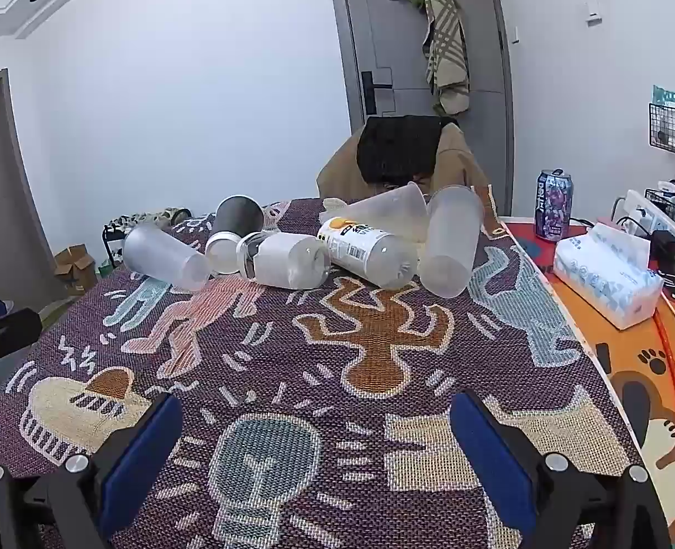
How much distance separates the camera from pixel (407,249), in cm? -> 39.0 cm.
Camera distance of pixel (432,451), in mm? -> Roughly 204 mm.
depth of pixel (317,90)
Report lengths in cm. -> It's about 161.3 cm away.
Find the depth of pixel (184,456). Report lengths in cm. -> Its depth is about 21.2 cm.
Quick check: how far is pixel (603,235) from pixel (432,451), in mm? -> roughly 337 mm
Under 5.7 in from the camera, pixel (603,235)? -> Nope.
